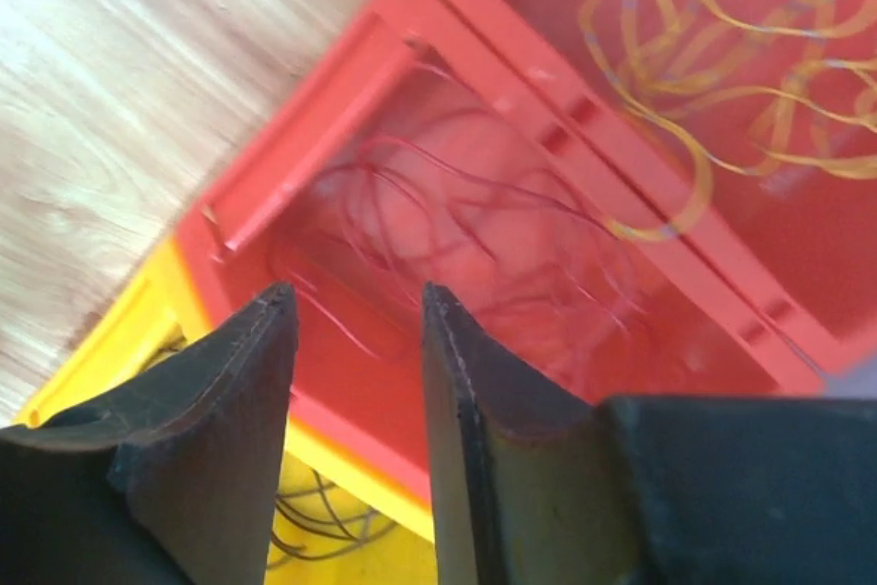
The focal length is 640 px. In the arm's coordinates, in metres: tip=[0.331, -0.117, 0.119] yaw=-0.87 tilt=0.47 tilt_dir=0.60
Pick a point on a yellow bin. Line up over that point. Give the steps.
Yellow bin: pixel (346, 541)
Going straight down, the gripper lands at: (351, 162)
Error right in the image ≈ -0.010 m
Error up in the image ≈ -0.197 m
Image right, in the arm's axes = (cos(yaw), sin(yaw)) = (cos(-0.87), sin(-0.87)) = (0.645, -0.764)
Image up, in the arm's axes = (-sin(yaw), cos(yaw)) = (0.764, 0.645)
Move = error right × image right + error up × image up = -0.010 × (0.645, -0.764) + (-0.197) × (0.764, 0.645) = (-0.157, -0.119) m
Target = tip + move = (0.331, -0.117) + (-0.157, -0.119) = (0.174, -0.236) m
Length of the move = √((-0.157)² + (-0.119)²) = 0.197 m
Lined up before the move (within 0.02 m)? 0.197 ≥ 0.02, so no
